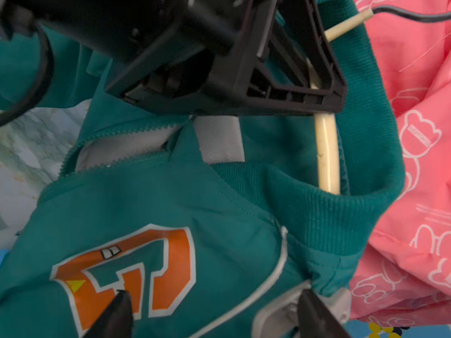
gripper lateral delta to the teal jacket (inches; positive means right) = -0.2
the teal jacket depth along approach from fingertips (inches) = 1.5
